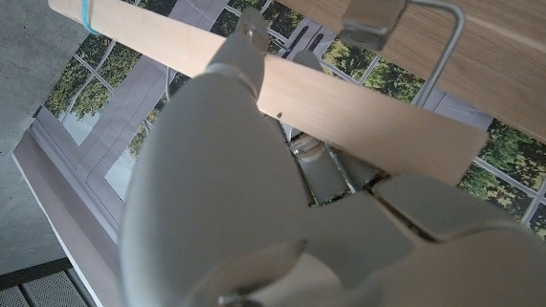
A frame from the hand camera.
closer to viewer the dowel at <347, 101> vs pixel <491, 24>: the dowel at <347, 101>
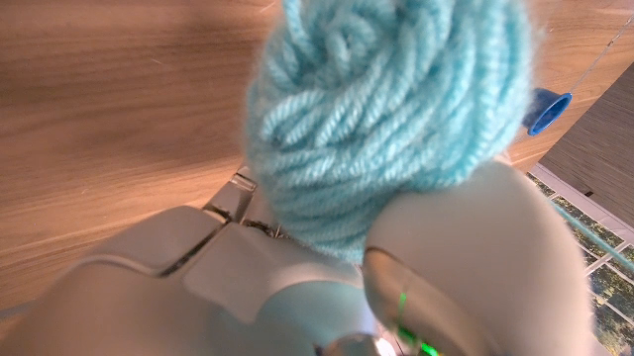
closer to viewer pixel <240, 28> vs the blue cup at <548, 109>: pixel <240, 28>
